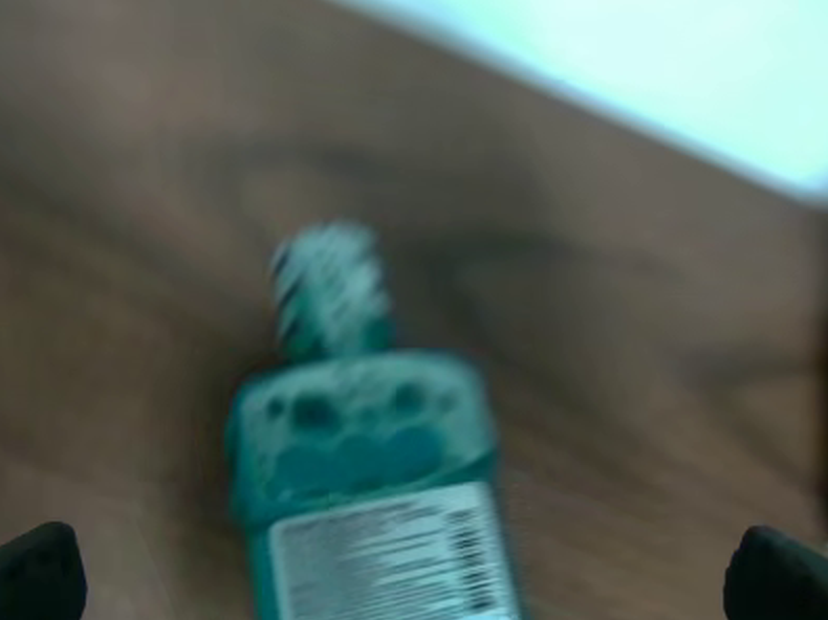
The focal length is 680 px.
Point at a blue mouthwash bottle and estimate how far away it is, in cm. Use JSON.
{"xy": [361, 428], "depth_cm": 17.3}
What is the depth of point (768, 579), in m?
0.086
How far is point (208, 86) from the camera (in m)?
0.251
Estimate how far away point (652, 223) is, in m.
0.278
